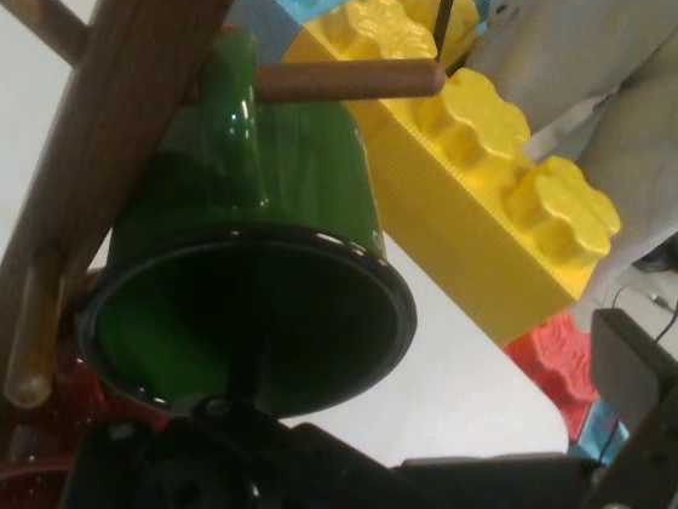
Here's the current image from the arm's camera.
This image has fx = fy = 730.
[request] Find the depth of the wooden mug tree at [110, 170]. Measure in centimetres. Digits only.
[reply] 17.8
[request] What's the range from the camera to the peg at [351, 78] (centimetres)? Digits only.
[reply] 16.8
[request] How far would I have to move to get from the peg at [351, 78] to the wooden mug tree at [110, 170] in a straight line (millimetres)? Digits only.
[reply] 62
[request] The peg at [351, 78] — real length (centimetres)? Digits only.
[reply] 4.3
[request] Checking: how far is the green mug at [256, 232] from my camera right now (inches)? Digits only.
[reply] 6.5
